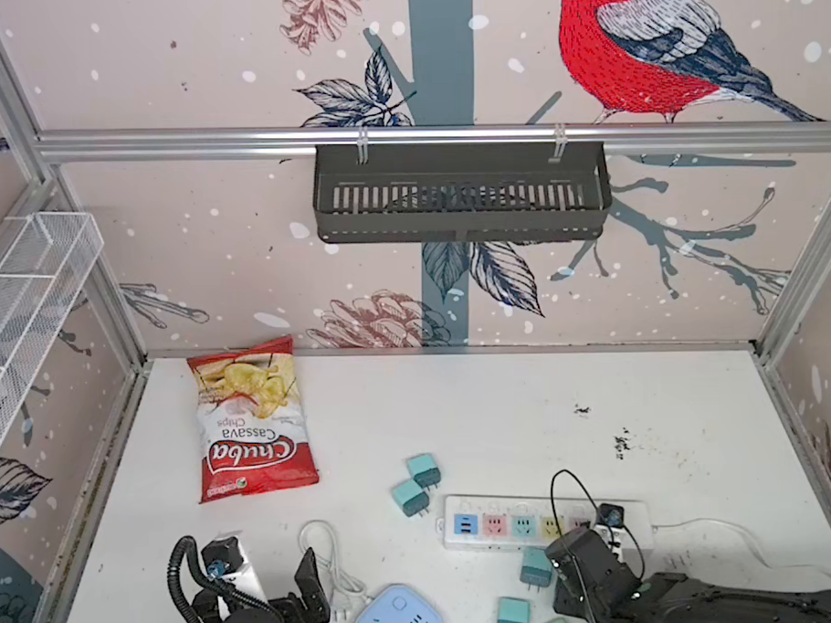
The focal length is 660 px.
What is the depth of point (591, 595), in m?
0.713
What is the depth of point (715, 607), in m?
0.606
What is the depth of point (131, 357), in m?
1.251
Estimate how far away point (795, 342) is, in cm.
119.6
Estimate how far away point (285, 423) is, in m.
1.101
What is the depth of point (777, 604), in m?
0.543
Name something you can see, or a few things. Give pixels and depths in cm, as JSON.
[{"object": "red white cassava chips bag", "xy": [254, 438], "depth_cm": 106.3}]
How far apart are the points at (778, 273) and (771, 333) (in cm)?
12.2
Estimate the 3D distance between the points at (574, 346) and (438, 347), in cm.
26.1
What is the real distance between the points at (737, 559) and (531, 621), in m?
0.319
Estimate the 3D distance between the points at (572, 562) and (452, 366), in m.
0.557
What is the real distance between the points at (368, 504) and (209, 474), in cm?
25.1
